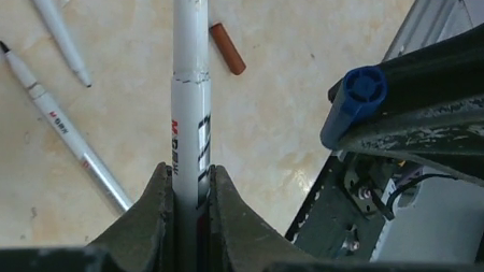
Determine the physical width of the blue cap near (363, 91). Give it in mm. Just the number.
11
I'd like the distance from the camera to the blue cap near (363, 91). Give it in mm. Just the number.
119
